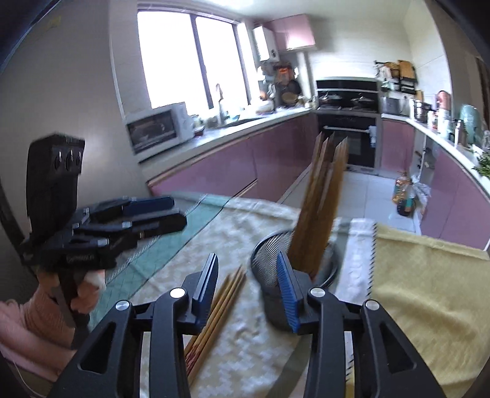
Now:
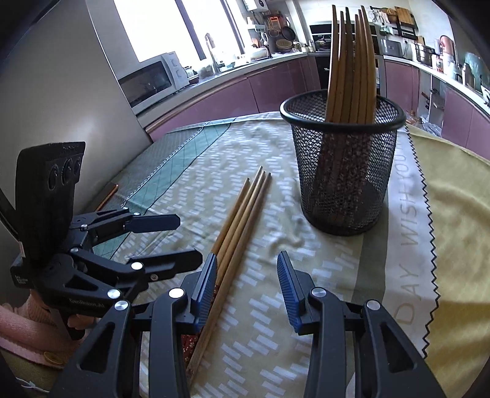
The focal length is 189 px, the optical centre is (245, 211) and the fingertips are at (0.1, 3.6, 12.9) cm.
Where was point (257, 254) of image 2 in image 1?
[227, 335]
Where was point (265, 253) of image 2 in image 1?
[232, 335]
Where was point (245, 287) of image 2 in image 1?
[217, 355]
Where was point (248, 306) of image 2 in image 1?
[217, 366]
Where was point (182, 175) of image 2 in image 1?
[178, 254]
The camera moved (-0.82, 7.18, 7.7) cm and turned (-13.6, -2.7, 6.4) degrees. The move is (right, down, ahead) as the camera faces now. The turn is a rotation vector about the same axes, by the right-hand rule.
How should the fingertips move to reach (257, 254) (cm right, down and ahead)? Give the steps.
In image 1: (227, 335)
Lens distortion: too large to triangulate
Depth by eye ≈ 15.9 cm
Right of the camera = (x - centre x) * depth / focal length = (257 - 245) * 15.9 / 189 = 1.0 cm
Down from the camera = (y - centre y) * depth / focal length = (254 - 211) * 15.9 / 189 = 3.6 cm
Offset = (right, down, depth) - fingertips = (1.0, 3.6, 15.9) - (0.1, 3.6, 12.9) = (0.9, 0.0, 3.0) cm
Would the fingertips close on that exact spot? no
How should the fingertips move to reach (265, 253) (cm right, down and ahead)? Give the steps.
In image 1: (232, 335)
Lens distortion: too large to triangulate
Depth by eye ≈ 15.7 cm
Right of the camera = (x - centre x) * depth / focal length = (265 - 245) * 15.7 / 189 = 1.7 cm
Down from the camera = (y - centre y) * depth / focal length = (253 - 211) * 15.7 / 189 = 3.5 cm
Offset = (right, down, depth) - fingertips = (1.7, 3.5, 15.7) - (0.1, 3.6, 12.9) = (1.6, -0.1, 2.8) cm
Would the fingertips close on that exact spot? no
